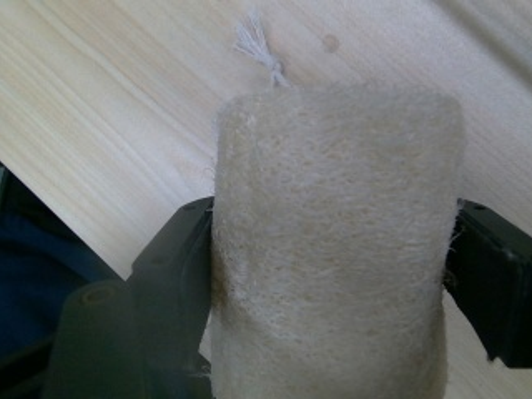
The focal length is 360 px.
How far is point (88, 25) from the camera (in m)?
0.156
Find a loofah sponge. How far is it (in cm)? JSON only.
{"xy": [339, 155], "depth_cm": 6.7}
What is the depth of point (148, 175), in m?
0.165
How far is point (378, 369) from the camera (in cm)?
7.4
